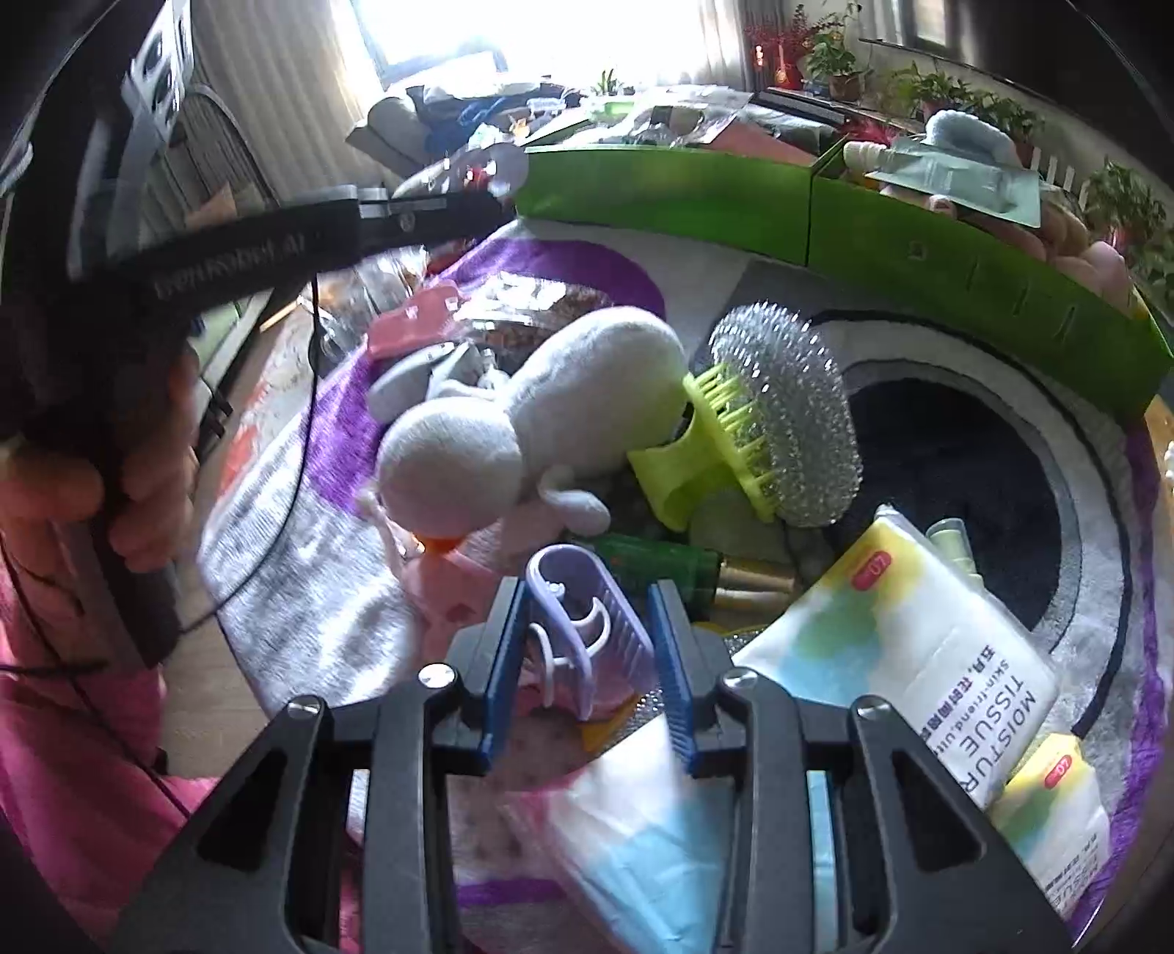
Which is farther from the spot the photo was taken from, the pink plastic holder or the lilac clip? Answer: The pink plastic holder
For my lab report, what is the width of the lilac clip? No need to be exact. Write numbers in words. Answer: Three centimetres
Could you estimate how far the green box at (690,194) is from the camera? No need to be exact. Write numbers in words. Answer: Twenty-six centimetres
